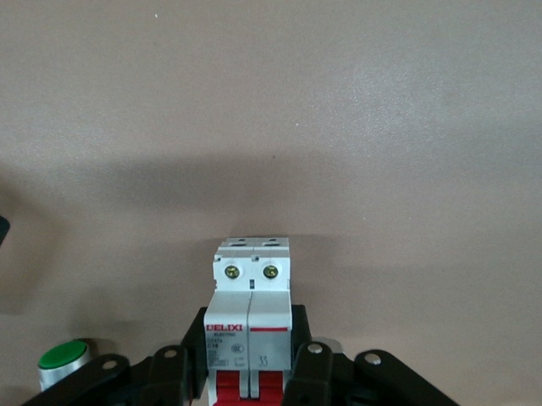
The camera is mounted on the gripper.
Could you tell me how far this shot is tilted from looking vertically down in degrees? 10
